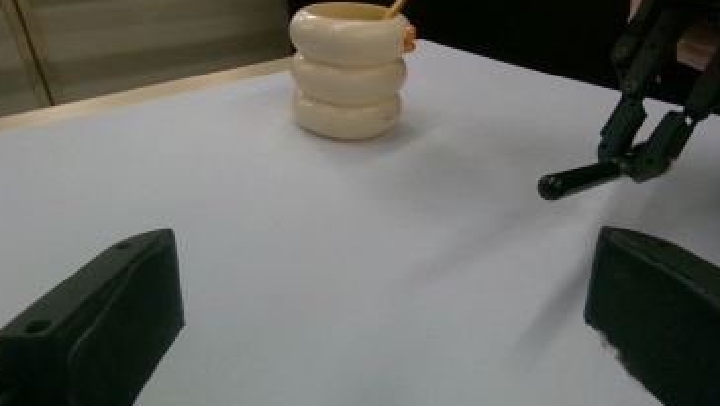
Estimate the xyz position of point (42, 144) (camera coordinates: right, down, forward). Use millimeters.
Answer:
(-259, -48, 334)

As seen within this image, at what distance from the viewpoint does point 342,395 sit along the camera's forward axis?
177 millimetres

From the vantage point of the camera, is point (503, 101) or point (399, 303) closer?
point (399, 303)

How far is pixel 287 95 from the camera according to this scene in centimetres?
46.2

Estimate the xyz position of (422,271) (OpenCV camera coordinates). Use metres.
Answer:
(0.036, 0.039, 0.245)

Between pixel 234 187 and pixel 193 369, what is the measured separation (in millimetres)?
151

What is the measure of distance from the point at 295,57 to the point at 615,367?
0.311m

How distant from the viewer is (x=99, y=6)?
128.4 centimetres

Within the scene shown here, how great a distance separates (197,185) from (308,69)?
13.2 centimetres

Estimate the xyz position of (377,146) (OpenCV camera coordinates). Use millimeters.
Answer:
(15, -50, 376)

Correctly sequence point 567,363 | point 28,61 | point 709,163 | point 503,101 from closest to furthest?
point 567,363, point 709,163, point 503,101, point 28,61

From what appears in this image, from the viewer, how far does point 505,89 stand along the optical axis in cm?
52.4

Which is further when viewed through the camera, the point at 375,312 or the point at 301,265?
the point at 301,265

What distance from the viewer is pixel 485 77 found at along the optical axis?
559mm

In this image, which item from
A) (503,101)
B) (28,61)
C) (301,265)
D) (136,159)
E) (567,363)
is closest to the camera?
(567,363)

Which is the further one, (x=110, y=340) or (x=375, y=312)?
(x=375, y=312)

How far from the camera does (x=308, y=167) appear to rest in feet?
1.100

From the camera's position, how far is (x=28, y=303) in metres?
0.203

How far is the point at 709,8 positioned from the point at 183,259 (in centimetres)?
30.9

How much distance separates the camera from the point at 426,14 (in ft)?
3.897

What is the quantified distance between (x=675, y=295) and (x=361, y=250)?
194 mm

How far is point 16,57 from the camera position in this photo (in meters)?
1.165
